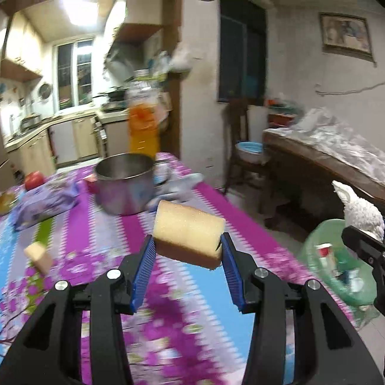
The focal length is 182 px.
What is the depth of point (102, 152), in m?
1.553
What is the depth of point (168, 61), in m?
1.098
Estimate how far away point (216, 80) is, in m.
1.335
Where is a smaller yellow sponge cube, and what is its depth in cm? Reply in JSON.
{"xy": [39, 257], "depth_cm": 19.8}
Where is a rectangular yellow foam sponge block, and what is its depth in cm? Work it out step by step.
Position in the image: (188, 233)
Opposite edges: (181, 262), (196, 208)
Span in pixels = sqrt((196 - 181)^2 + (262 - 208)^2) = 56 px
Actual span: about 4.0 cm
Distance from the camera = focal length * actual span / span in pixels = 182 * 4.0 / 56 = 13.0 cm
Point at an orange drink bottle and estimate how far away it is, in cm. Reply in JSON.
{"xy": [144, 124], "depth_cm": 45.6}
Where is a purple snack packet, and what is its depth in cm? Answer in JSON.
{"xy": [44, 204], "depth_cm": 31.0}
